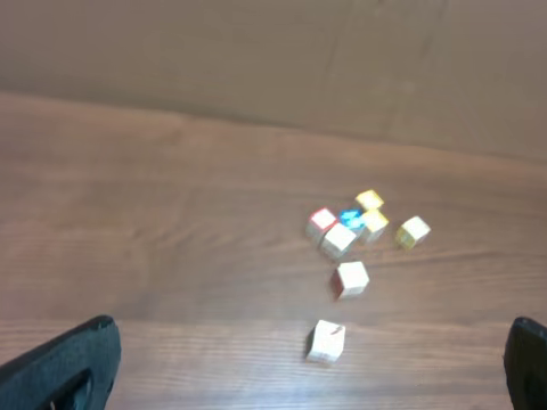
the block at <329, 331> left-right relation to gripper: right
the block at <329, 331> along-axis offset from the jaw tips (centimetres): 23
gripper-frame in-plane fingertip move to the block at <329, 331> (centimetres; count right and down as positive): [2, 22]
